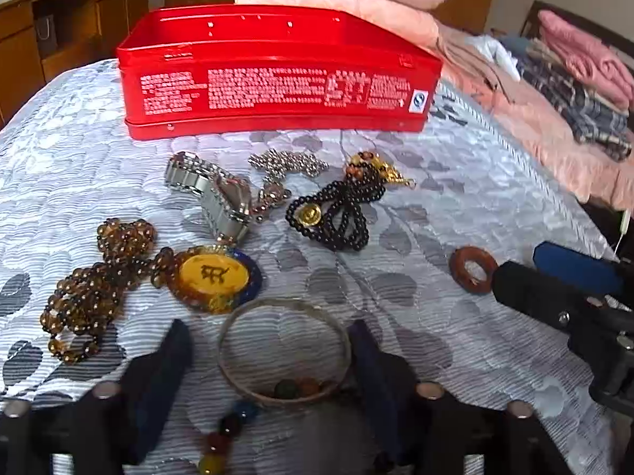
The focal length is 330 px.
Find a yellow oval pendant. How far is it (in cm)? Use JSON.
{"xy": [209, 274], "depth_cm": 13.2}
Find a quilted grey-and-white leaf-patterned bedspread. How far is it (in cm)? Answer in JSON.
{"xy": [22, 245], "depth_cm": 14.2}
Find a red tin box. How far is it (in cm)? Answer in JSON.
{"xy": [200, 69], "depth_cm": 18.1}
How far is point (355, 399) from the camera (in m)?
0.106
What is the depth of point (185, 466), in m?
0.087
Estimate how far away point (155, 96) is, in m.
0.188
